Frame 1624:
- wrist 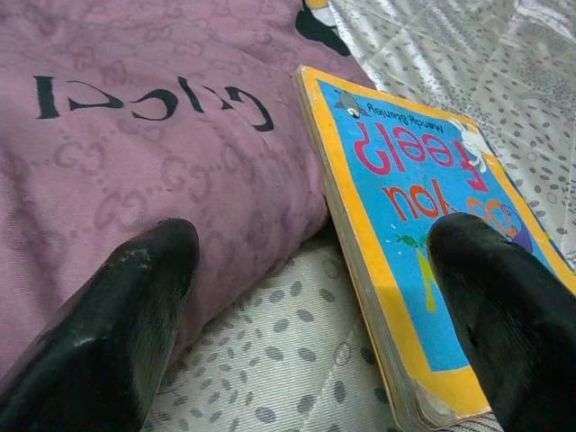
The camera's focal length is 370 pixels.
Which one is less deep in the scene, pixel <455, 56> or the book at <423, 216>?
the book at <423, 216>
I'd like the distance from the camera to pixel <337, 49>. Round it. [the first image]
12 in
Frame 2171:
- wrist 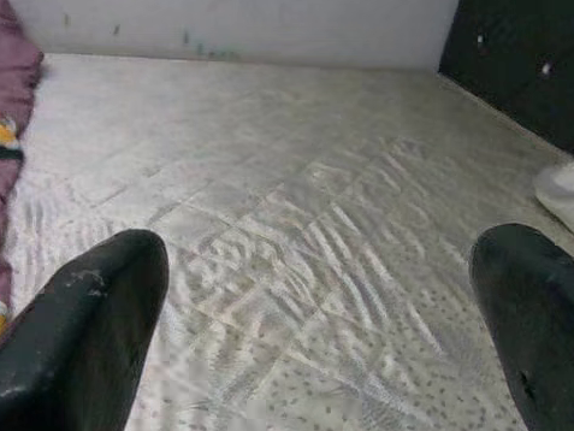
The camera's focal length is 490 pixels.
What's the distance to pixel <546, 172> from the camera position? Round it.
38 in
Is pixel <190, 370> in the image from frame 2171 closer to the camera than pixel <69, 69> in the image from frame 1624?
no
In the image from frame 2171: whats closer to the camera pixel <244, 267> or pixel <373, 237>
pixel <244, 267>
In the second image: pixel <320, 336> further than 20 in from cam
yes
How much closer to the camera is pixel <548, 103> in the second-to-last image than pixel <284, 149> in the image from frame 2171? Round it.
26 in
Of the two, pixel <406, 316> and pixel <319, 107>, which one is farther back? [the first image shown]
pixel <319, 107>
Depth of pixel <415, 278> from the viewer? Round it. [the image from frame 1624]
6 in
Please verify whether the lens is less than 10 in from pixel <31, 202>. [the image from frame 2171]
no
